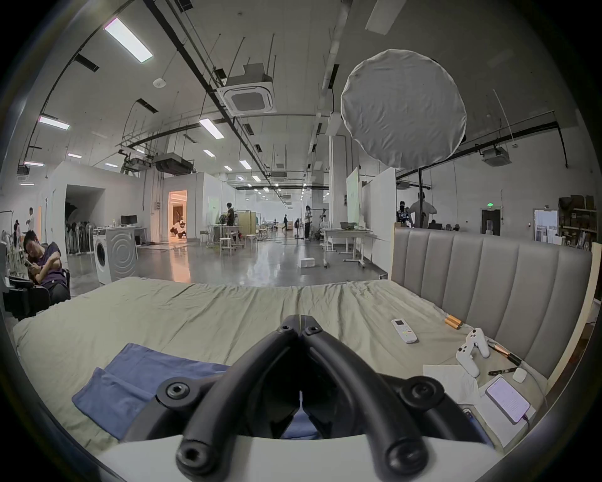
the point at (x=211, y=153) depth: 673 centimeters.
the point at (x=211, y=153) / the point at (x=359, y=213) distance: 695 centimeters.
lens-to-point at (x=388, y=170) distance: 258 centimeters.
